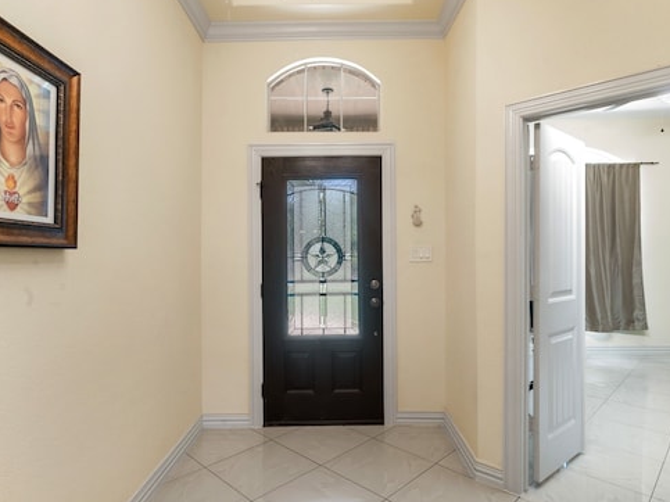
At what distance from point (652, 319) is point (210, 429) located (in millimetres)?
5356

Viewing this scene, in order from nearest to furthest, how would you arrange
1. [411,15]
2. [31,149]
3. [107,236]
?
1. [31,149]
2. [107,236]
3. [411,15]

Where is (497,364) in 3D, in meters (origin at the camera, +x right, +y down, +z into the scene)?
(0.94, 0.66, 2.10)

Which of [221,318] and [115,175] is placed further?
[221,318]

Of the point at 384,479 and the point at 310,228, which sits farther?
the point at 310,228

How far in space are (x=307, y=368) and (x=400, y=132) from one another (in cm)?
198

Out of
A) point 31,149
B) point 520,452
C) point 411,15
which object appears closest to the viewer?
point 31,149

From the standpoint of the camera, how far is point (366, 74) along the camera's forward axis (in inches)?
114

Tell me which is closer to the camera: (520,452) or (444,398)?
(520,452)

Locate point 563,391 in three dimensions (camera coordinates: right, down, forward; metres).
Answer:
(1.42, 0.88, 2.24)

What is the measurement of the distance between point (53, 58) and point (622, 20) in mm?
2353

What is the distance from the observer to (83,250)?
1549mm

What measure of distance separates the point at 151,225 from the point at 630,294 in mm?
5438

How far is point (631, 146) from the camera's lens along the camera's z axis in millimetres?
4680

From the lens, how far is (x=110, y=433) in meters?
1.70

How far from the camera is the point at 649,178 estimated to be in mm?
4635

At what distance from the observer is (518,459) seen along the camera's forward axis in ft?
6.62

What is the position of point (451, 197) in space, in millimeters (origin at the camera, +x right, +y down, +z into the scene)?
(856, -388, 2680)

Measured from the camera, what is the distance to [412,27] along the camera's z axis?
280 cm

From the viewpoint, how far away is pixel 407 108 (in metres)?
2.84

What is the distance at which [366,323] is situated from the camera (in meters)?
2.88

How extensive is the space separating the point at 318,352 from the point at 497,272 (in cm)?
149

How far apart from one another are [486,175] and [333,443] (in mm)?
2071
